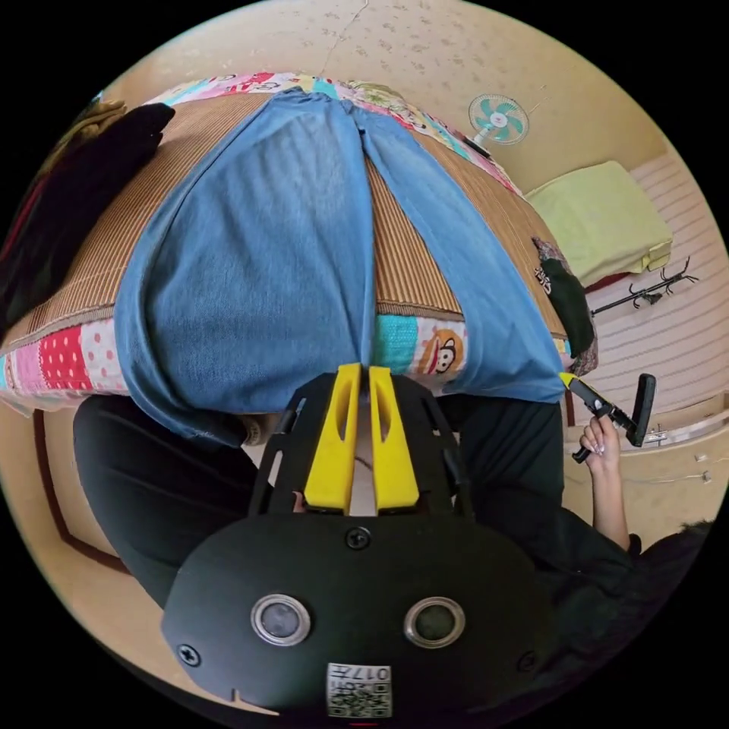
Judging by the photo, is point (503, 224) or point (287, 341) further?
point (503, 224)

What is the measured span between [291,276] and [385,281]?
10.6 centimetres

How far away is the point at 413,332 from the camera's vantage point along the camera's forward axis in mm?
232

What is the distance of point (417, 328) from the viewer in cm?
23.4

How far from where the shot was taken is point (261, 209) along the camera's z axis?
0.519ft

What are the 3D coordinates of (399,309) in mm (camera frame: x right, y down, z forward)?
(32, -68, 225)

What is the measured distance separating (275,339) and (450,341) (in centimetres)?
20.5

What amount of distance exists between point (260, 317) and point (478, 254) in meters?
0.338

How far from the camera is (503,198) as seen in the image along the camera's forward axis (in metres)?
0.588

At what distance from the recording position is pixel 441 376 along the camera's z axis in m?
0.282

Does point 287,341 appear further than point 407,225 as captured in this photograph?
No

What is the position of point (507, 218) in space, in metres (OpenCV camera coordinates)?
(0.462, -0.516, 0.520)

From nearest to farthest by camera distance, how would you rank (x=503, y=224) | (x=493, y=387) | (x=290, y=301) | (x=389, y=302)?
(x=290, y=301) → (x=389, y=302) → (x=493, y=387) → (x=503, y=224)

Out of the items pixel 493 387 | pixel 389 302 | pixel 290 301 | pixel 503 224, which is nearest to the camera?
pixel 290 301

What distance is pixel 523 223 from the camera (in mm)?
598

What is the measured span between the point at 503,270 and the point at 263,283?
14.57 inches

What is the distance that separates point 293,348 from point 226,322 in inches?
2.28

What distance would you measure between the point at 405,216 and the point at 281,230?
20.6 centimetres

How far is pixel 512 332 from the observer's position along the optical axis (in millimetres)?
285

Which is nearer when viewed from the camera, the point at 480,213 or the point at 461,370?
the point at 461,370

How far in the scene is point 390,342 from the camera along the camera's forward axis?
22.2cm

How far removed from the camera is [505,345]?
0.929ft

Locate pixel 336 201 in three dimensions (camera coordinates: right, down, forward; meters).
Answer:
(-0.039, -0.202, 0.206)
